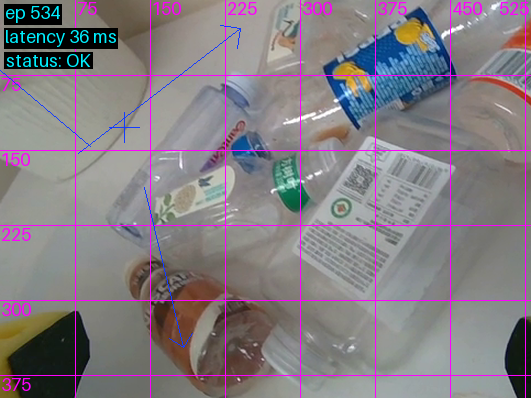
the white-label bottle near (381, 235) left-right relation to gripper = right
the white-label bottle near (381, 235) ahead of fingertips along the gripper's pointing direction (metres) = 0.121
